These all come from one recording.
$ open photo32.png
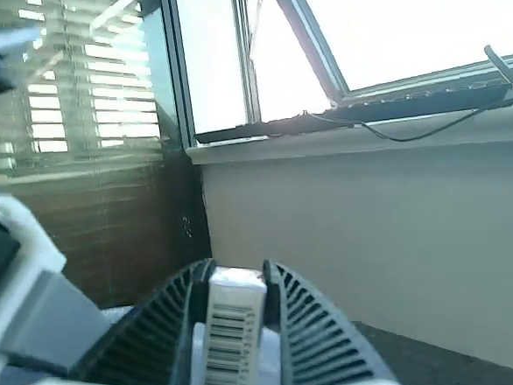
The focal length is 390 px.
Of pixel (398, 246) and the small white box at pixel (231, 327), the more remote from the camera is pixel (398, 246).
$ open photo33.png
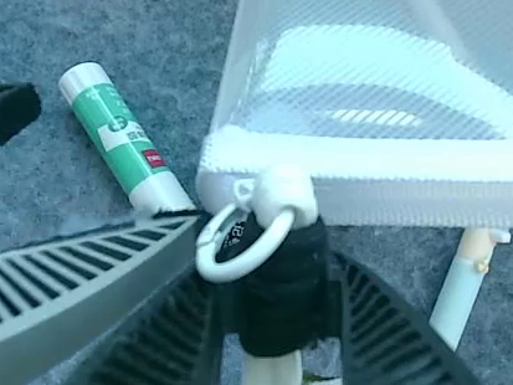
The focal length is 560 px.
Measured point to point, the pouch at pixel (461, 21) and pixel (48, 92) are 18 cm apart.
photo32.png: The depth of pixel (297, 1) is 74 cm.
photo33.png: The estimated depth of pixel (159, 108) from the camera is 25 cm.
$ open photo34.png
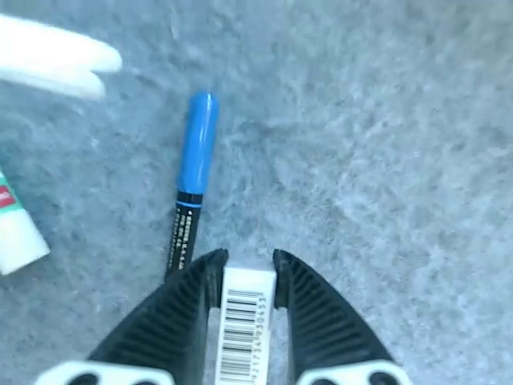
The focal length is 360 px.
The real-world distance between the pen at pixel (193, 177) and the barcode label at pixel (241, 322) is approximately 7 cm.
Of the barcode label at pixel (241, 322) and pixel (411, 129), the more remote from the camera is pixel (411, 129).
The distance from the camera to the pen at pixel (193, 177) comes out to 16 cm.
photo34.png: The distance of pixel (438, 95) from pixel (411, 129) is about 2 cm.
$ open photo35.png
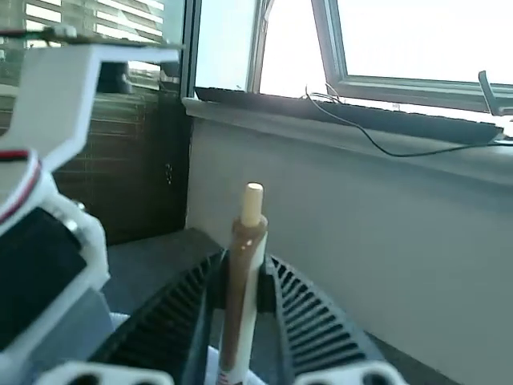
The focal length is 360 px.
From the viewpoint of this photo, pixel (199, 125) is 70 cm away.
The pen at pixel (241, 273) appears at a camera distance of 12 cm.
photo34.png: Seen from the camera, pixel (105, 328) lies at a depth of 17 cm.
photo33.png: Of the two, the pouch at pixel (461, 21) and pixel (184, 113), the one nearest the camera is the pouch at pixel (461, 21).
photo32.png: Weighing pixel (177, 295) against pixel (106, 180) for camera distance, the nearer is pixel (177, 295).
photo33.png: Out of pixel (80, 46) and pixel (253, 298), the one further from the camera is pixel (80, 46).
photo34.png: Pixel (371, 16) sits 15 cm from the camera.
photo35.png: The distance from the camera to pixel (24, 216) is 10 cm.
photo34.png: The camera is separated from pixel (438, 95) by 16 cm.
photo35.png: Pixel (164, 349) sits 8 cm from the camera.
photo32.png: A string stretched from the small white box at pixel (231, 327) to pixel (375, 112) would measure 37 cm.
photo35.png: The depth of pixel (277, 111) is 52 cm.
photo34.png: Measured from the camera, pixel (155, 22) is 15 cm away.
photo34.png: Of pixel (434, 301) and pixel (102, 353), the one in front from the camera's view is pixel (102, 353).
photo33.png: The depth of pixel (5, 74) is 27 cm.
